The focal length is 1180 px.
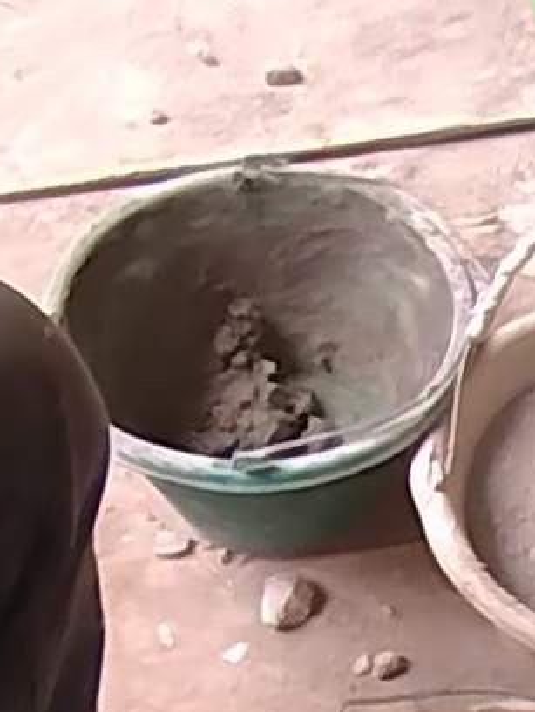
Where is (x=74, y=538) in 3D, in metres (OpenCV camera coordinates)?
(-0.068, 0.065, 0.420)

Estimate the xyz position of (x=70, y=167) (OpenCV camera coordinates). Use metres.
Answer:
(-0.179, -0.171, 1.139)

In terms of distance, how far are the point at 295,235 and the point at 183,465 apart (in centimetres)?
24.4

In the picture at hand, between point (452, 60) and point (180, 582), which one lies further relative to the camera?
point (452, 60)

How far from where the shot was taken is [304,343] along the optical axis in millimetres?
909

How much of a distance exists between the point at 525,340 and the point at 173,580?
305 mm

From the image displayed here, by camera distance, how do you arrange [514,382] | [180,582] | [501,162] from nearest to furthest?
[514,382] → [180,582] → [501,162]

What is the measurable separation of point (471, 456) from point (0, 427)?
1.383ft

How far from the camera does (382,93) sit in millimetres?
1169

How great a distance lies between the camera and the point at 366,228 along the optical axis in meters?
0.844

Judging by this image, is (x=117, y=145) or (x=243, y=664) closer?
(x=243, y=664)

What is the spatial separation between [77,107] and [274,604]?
1.927 ft

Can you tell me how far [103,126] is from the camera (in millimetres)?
1163

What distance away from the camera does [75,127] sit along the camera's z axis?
1173 mm

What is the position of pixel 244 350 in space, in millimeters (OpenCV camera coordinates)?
(-16, -3, 901)

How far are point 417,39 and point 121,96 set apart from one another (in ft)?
0.987

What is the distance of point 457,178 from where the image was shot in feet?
3.581

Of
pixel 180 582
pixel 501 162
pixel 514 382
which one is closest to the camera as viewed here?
pixel 514 382

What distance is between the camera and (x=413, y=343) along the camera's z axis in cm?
85.9

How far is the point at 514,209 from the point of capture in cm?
106.4

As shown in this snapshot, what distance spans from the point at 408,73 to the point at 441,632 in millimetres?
602

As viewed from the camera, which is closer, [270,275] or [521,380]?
[521,380]

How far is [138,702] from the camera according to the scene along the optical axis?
0.787m
